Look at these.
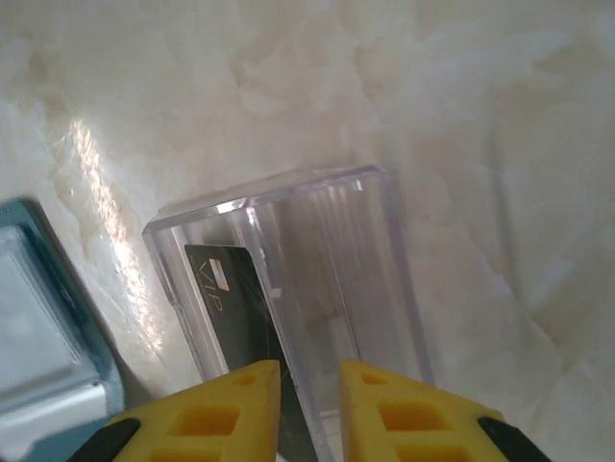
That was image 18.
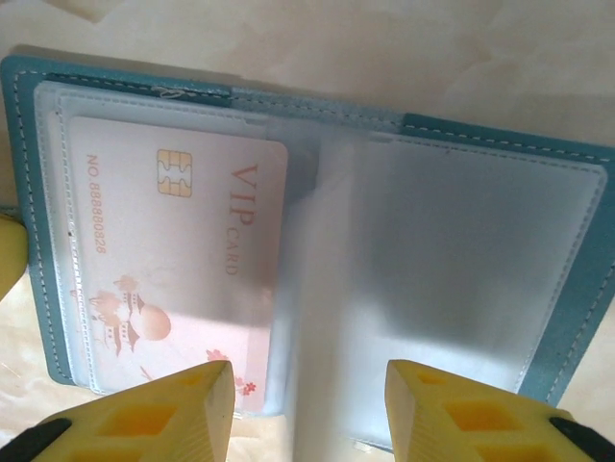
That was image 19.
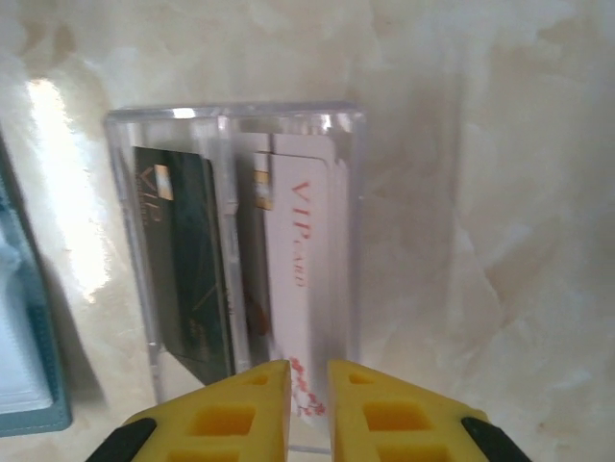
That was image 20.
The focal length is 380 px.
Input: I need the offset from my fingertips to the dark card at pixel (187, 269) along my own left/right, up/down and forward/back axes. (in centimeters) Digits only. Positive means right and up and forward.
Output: -4.0, 0.8, 3.8
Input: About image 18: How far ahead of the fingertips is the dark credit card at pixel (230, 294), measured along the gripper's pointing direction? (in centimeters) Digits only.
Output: 3.4
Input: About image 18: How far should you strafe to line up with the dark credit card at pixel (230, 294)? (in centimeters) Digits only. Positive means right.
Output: -2.6
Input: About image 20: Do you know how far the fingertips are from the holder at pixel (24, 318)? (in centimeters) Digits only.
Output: 13.3
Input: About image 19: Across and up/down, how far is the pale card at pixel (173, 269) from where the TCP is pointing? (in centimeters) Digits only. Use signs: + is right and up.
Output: -3.8, 1.8
